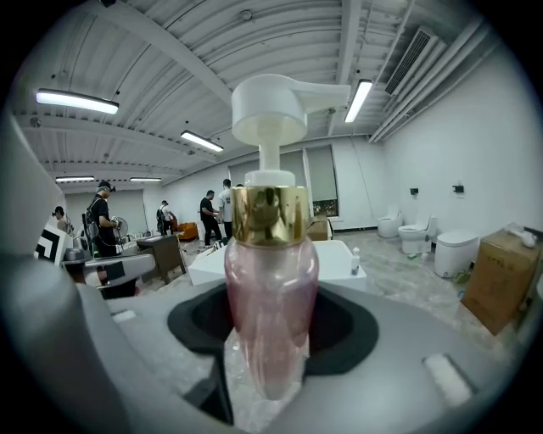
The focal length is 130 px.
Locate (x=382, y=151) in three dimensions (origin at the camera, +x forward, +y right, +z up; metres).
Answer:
(2.861, 3.255, 1.888)

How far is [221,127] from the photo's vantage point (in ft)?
8.264

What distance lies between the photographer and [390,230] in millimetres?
2365

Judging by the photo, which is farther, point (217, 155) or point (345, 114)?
point (217, 155)

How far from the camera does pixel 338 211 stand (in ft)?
12.054

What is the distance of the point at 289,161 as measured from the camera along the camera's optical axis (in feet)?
12.733

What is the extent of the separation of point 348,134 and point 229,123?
124.24 inches

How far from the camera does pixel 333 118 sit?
226.5 cm

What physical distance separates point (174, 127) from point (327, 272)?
354.6 cm

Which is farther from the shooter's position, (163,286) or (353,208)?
(353,208)

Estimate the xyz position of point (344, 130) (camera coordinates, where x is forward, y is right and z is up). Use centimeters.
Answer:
(295.1, 205.3, 237.8)

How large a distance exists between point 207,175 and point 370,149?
563.4 cm

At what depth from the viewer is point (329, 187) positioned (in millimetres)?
3644

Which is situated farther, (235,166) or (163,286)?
(235,166)

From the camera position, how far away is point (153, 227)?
15.613ft

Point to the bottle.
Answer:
[270, 253]

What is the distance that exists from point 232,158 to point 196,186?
204.9 centimetres

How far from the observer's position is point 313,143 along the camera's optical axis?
3515 millimetres
